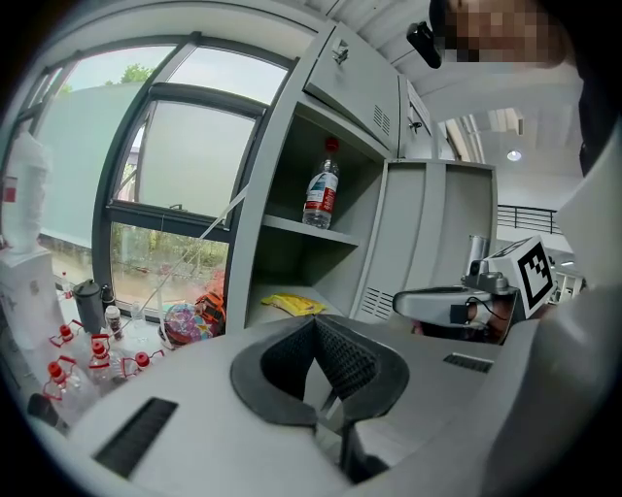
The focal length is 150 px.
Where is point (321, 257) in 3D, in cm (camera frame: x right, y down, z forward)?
(3.5, 3.9, 53.9)

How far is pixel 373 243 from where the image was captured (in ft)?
1.054

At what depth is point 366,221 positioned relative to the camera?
37.2cm

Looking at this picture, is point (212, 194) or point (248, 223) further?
point (212, 194)

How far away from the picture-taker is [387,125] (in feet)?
0.981

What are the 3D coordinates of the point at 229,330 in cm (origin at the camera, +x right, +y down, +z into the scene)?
(-13.8, 14.1, 20.9)

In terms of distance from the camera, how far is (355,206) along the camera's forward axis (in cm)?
42.0

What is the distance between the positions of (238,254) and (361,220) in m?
0.321

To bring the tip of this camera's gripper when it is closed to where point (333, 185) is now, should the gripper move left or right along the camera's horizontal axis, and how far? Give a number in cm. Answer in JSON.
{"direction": "right", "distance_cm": 4.2}

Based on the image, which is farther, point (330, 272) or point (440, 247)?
point (330, 272)

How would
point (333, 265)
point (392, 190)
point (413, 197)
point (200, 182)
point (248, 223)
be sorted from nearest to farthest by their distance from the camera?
point (248, 223)
point (413, 197)
point (392, 190)
point (333, 265)
point (200, 182)

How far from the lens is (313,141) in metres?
0.338

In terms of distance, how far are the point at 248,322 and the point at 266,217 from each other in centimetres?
20.6

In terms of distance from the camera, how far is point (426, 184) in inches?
10.05

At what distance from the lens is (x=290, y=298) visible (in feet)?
1.172

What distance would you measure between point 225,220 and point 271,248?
0.391 metres

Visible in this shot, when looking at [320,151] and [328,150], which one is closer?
[328,150]

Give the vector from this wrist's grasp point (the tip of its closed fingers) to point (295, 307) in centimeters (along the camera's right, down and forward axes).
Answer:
(-4.5, 8.9, 22.2)

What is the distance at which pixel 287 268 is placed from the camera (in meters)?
0.693

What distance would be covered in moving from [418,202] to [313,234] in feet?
0.800

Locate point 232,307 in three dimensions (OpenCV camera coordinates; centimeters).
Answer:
(-12.5, 9.6, 20.7)

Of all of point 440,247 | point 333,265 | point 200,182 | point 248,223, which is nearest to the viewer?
point 248,223

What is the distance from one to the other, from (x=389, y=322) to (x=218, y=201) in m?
1.029

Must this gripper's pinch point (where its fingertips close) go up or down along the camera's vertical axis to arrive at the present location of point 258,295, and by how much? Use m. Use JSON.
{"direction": "down", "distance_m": 0.082}

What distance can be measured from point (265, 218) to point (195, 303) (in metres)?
0.724

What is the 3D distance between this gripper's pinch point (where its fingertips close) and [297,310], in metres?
0.238

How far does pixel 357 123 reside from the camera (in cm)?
25.7
